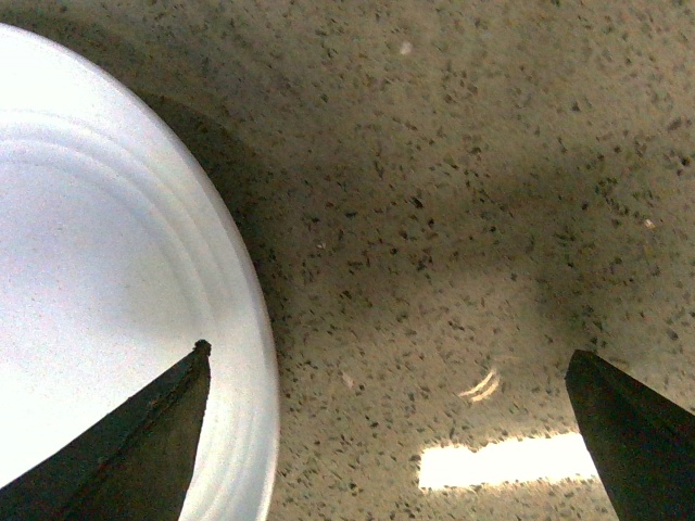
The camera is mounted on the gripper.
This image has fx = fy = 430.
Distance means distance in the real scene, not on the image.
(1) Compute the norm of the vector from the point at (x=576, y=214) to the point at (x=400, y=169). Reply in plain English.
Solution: Looks like 52 mm.
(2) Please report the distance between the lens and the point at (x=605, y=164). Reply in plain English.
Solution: 122 mm, roughly.
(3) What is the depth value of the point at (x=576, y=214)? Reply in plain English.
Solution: 124 mm, roughly.
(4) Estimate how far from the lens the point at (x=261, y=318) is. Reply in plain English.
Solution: About 116 mm.
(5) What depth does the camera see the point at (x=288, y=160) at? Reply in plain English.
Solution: Close to 138 mm.
